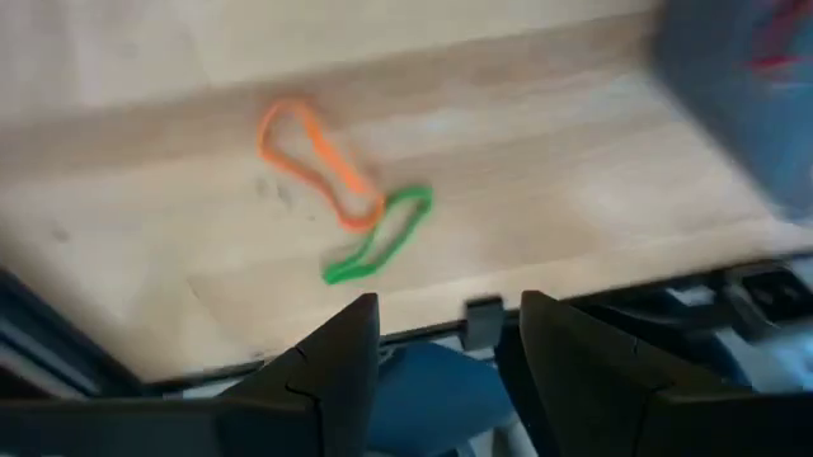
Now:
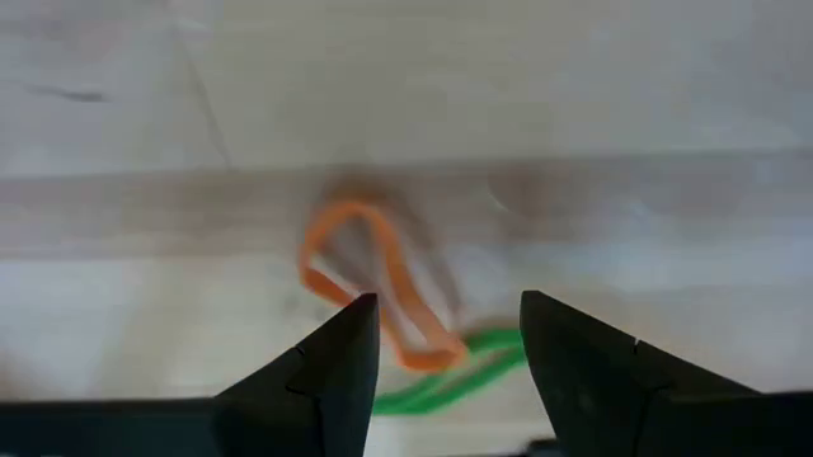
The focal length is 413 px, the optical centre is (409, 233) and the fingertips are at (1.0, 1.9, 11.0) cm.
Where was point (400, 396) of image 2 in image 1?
[350, 256]
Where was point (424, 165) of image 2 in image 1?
[326, 67]
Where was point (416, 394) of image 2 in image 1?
[362, 252]
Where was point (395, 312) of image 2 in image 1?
[330, 182]
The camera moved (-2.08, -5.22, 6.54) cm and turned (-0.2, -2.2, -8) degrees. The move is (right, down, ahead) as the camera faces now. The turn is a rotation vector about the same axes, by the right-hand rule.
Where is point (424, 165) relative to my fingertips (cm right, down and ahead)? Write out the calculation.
In image 1: (326, 67)
Lens distortion: small
Corrected for the turn = (326, 67) rotated by (0.2, 2.2, 8) degrees = (366, 58)
Parallax in y = 58 - 165 = -107 px
Pixels from centre = 58 - 233 = -175 px
Depth = (focal length * move down - pixels from centre * move ahead) / parallax = (413 * (-5.22) - (-175) * 6.54) / (-107) = (-2155.86 - (-1144.5)) / (-107) = -1011.36 / (-107) = 9.5 cm
Right of the camera = (x - centre x) * depth / focal length = (424 - 409) * 9.5 / 413 = 0.3 cm
Down from the camera = (y - centre y) * depth / focal length = (165 - 233) * 9.5 / 413 = -1.6 cm
From the fingertips = (right, down, depth) - fingertips = (0.3, -1.6, 9.5) - (1.0, 1.9, 11.0) = (-0.7, -3.5, -1.5) cm
If I closed now, would that point be between the fingertips? no
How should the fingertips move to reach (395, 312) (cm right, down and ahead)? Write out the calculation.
In image 1: (330, 182)
Lens distortion: small
Corrected for the turn = (330, 182) rotated by (0.2, 2.2, 8) degrees = (354, 172)
Parallax in y = 172 - 312 = -140 px
Pixels from centre = 172 - 233 = -61 px
Depth = (focal length * move down - pixels from centre * move ahead) / parallax = (413 * (-5.22) - (-61) * 6.54) / (-140) = (-2155.86 - (-398.94)) / (-140) = -1756.92 / (-140) = 12.5 cm
Right of the camera = (x - centre x) * depth / focal length = (395 - 409) * 12.5 / 413 = -0.4 cm
Down from the camera = (y - centre y) * depth / focal length = (312 - 233) * 12.5 / 413 = 2.4 cm
From the fingertips = (right, down, depth) - fingertips = (-0.4, 2.4, 12.5) - (1.0, 1.9, 11.0) = (-1.4, 0.5, 1.5) cm
If I closed now, would that point be between the fingertips? maybe
